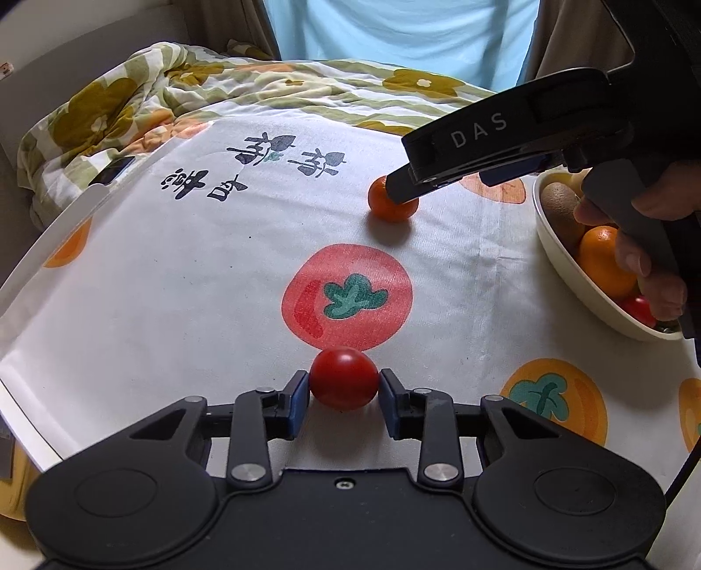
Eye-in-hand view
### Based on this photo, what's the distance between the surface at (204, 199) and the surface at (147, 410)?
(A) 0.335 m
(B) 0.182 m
B

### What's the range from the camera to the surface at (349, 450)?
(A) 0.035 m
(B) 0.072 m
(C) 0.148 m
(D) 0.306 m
C

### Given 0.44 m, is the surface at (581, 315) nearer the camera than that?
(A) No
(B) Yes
B

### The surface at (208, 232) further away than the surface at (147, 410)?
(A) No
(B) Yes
B

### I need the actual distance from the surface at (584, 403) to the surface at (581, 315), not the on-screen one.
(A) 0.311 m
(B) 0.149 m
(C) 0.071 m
C

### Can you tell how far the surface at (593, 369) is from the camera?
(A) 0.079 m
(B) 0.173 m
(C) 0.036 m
B

